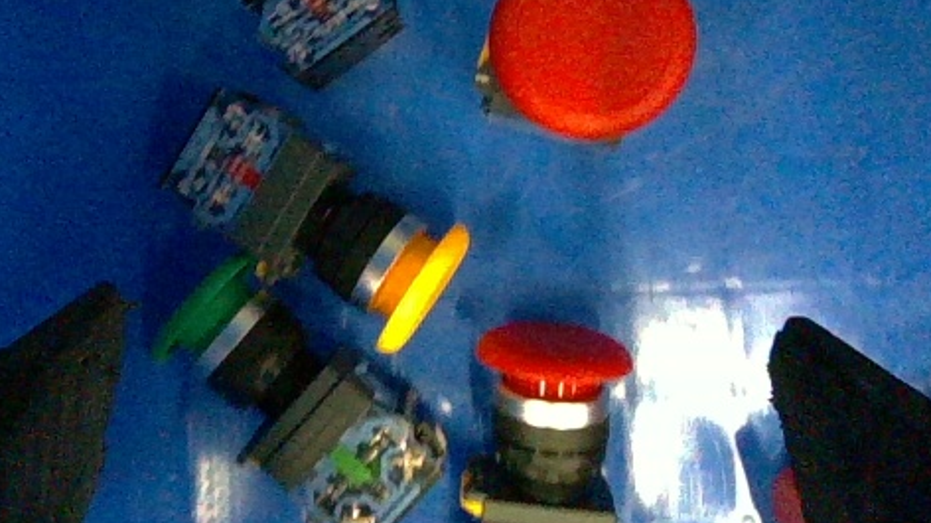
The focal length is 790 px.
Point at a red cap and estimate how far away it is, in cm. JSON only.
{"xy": [590, 42], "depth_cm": 14.1}
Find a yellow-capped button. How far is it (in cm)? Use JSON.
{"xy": [423, 287], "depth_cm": 18.5}
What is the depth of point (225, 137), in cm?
20.0
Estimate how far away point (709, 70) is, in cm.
20.8
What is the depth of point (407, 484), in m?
0.187
